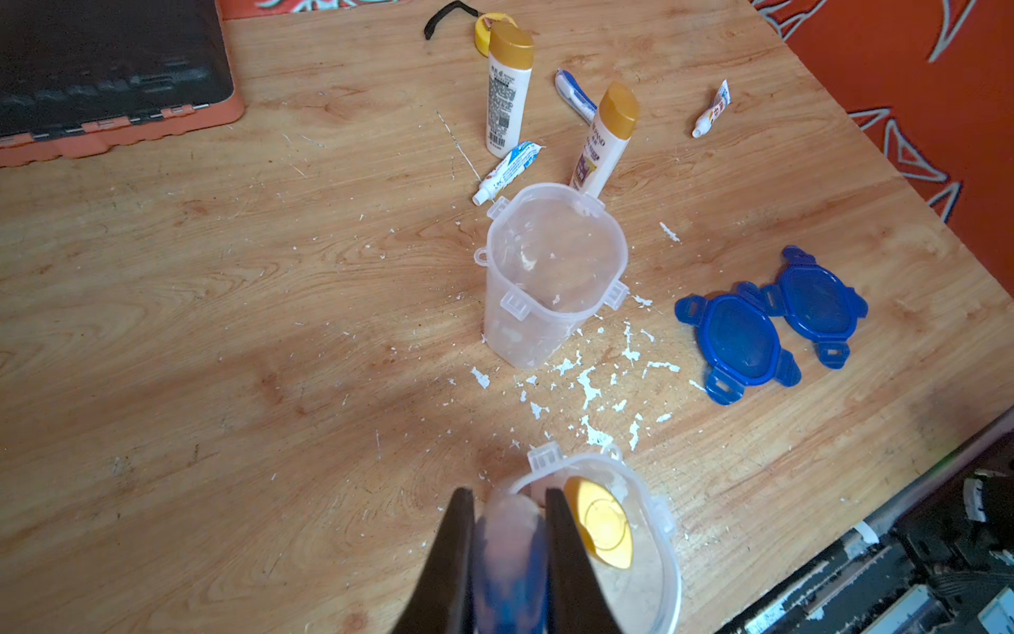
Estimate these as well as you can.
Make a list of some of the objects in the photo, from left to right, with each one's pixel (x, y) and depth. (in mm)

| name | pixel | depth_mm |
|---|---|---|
| yellow tape roll | [483, 23] | 444 |
| white bottle | [510, 56] | 299 |
| toothpaste tube | [522, 156] | 380 |
| toothpaste tube | [566, 86] | 436 |
| white bottle | [613, 123] | 289 |
| toothpaste tube | [722, 99] | 461 |
| blue plastic lid | [736, 336] | 347 |
| blue plastic lid | [825, 311] | 371 |

